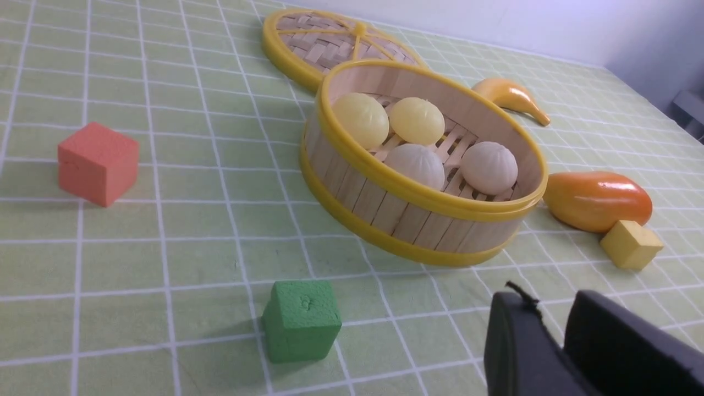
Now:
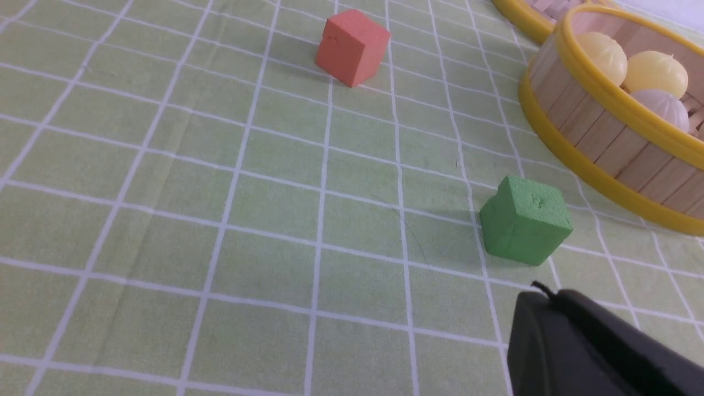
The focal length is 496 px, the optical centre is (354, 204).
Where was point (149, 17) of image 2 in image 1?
out of view
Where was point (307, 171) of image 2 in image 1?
[54, 337]
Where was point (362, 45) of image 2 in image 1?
[103, 167]
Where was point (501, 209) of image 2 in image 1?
[274, 319]
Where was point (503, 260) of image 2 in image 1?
[289, 366]
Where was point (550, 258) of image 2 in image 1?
[335, 345]
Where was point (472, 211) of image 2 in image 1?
[254, 318]
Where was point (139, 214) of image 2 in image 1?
out of view
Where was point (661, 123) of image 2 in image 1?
[413, 185]
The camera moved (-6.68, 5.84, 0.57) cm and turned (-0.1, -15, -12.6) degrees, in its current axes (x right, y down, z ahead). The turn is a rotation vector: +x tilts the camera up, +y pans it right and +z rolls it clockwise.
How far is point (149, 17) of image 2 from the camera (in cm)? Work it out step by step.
Same point in image 1: out of view, so can't triangulate
Estimated depth ≈ 33.0 cm
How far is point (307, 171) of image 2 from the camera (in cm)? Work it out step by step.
Same point in image 1: (54, 337)
Lens distortion: small
Without the rotation = (54, 337) rotated by (0.1, 15, 12.6) degrees = (191, 273)
Disparity in x = 191 − 307 = -116 px
Pixels from centre = 191 − 354 = -163 px
Depth = (focal length × move right − pixels from centre × move ahead) ÷ disparity = (496 × (-6.68) − (-163) × 0.57) ÷ (-116) = (-3313.28 − (-92.91)) ÷ (-116) = -3220.37 ÷ (-116) = 27.8 cm
